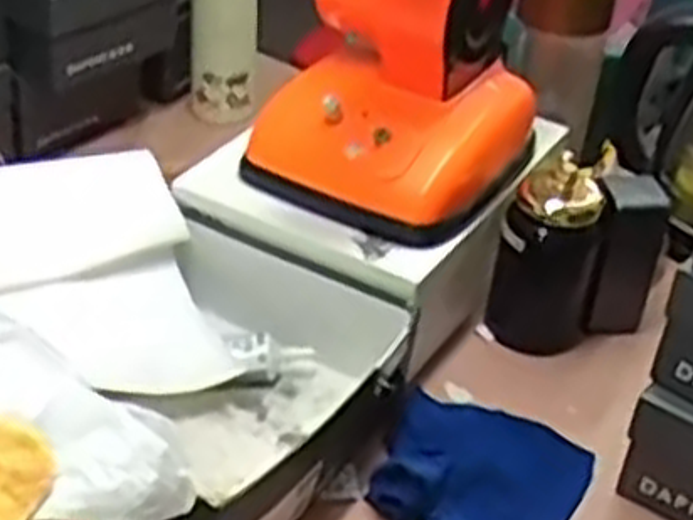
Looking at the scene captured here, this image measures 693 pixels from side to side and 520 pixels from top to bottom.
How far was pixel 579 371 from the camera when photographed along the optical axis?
3.293 feet

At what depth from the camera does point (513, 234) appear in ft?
3.124

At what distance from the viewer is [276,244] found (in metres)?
0.921

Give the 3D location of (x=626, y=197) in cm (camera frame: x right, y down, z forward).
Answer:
(23.1, -5.1, 101.9)

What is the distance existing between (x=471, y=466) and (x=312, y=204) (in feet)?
0.771

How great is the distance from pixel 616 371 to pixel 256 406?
11.87 inches

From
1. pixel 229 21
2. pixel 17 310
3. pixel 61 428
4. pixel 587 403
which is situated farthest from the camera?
pixel 229 21

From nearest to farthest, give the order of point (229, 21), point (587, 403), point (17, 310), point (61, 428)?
point (61, 428) < point (17, 310) < point (587, 403) < point (229, 21)

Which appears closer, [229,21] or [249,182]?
[249,182]

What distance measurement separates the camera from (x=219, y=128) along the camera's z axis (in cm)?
125.8

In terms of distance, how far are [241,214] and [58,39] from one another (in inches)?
10.12

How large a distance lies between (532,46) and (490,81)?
77mm

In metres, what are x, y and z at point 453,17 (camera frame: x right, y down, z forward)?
(0.078, -0.178, 0.912)

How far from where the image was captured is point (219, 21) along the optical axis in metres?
1.208

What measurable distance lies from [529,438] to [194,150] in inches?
21.50

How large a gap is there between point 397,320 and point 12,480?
349mm

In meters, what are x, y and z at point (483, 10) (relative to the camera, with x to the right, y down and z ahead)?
(0.103, -0.187, 0.932)

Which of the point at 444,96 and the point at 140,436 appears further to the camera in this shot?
the point at 444,96

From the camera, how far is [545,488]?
851mm

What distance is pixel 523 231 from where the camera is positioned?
0.946m

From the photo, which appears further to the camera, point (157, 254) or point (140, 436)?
point (157, 254)

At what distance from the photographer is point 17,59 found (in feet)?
3.565

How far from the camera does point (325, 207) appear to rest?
92.8cm
